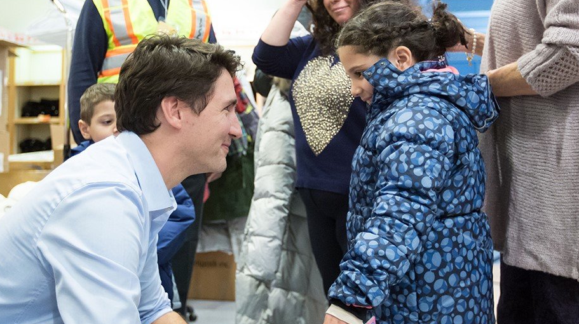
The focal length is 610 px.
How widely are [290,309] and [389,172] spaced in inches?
45.6

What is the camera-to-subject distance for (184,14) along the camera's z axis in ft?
6.43

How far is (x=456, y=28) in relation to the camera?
148 cm

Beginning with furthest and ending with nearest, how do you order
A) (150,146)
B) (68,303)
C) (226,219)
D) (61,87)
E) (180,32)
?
(61,87), (226,219), (180,32), (150,146), (68,303)

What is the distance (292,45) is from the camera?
6.55ft

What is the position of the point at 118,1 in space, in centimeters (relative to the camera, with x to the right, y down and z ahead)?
(-53, -49, 187)

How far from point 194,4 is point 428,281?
1245 mm

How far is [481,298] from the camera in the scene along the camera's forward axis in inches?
51.1

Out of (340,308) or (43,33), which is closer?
(340,308)

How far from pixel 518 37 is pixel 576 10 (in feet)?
0.63

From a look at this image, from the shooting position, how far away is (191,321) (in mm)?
2853

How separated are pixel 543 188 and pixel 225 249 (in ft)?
7.05

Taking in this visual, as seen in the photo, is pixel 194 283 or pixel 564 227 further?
pixel 194 283

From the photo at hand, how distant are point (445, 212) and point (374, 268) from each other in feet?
0.79

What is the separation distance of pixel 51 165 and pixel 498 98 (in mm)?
2952

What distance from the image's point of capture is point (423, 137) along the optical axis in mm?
1202

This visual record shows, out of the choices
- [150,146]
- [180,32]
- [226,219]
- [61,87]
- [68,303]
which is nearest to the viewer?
[68,303]

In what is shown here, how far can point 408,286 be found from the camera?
125cm

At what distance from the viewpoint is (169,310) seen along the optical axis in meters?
1.26

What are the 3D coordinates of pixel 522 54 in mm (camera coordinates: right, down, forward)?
(530, -245, 1388)

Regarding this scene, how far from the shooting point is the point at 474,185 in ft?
4.26

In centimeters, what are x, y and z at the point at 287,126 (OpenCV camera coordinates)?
(-1, -13, 226)

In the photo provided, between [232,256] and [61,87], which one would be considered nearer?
[232,256]
